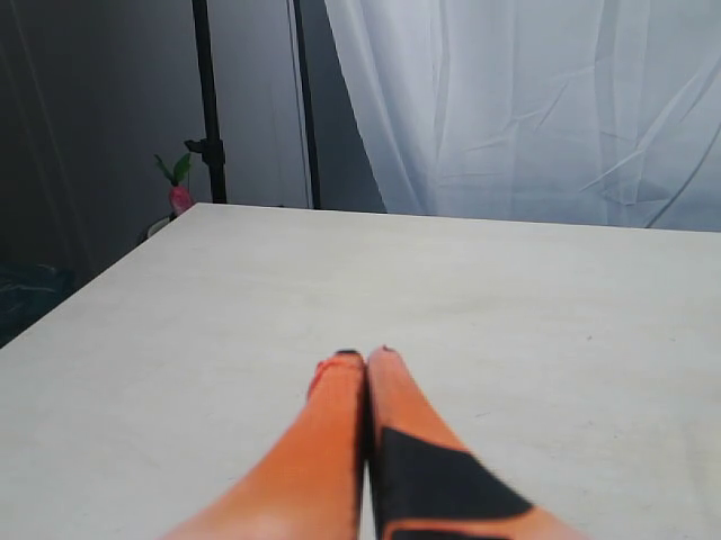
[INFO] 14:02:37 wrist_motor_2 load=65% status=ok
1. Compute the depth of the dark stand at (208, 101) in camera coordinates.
The depth is 29.6 inches.
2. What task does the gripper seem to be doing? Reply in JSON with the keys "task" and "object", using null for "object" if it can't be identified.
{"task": "holding or reaching for something small and red above a light-coloured table", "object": null}
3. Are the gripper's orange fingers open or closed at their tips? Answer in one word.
Closed
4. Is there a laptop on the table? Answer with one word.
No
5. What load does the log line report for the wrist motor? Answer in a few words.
65%
